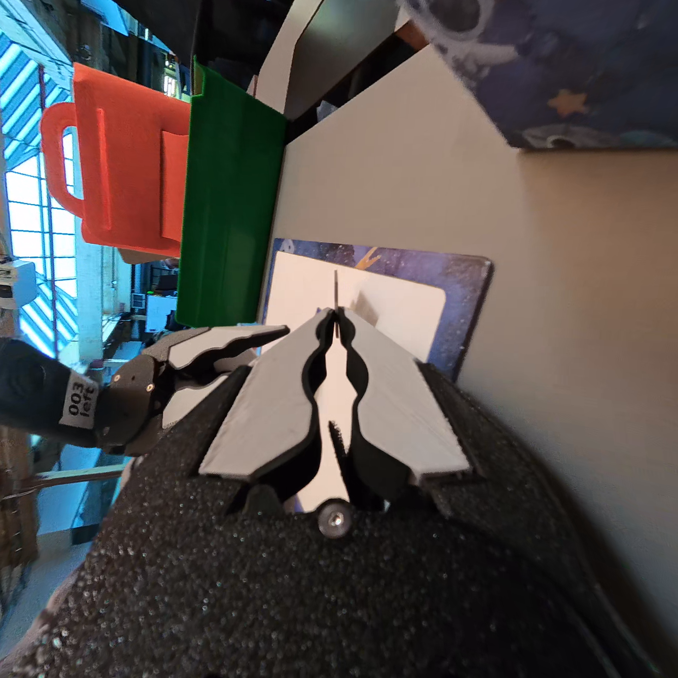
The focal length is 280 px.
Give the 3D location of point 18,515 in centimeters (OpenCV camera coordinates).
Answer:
(-497.8, 274.0, 441.9)

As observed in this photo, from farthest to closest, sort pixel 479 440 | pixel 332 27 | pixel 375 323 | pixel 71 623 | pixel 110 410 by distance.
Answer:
pixel 332 27
pixel 110 410
pixel 375 323
pixel 479 440
pixel 71 623

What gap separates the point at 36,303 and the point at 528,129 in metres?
7.286

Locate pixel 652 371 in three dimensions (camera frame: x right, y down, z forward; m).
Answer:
(0.071, 0.007, 0.065)

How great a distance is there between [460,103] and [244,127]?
0.961ft

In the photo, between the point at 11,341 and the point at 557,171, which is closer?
the point at 557,171

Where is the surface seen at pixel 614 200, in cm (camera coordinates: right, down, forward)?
(7.1, -3.6, 7.3)

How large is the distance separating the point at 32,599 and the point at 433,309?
23.070ft

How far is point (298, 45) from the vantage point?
1.090 feet

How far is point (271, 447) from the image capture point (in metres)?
0.069

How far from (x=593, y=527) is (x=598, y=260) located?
0.224ft

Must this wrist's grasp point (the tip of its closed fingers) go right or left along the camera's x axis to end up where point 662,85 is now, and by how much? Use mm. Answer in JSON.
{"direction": "right", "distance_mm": 60}

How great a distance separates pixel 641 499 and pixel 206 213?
1.298ft

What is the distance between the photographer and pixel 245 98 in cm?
31.2

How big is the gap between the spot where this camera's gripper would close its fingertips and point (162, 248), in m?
0.595

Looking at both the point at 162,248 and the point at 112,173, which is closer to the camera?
the point at 112,173

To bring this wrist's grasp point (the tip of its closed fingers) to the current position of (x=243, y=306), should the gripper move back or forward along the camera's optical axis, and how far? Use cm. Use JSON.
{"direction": "forward", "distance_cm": 24.8}

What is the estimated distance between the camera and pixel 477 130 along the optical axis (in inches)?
4.35

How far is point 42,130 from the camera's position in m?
0.467

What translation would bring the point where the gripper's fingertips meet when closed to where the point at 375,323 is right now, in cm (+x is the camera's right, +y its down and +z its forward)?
(2.1, 0.6, 0.6)

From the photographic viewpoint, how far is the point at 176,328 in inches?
170.14

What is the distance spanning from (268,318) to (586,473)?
32.6cm

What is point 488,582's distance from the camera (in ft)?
0.144

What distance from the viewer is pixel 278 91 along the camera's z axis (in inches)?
15.99

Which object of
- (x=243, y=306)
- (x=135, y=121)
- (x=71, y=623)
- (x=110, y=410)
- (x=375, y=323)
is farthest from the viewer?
(x=135, y=121)

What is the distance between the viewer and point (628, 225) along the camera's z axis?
71 mm
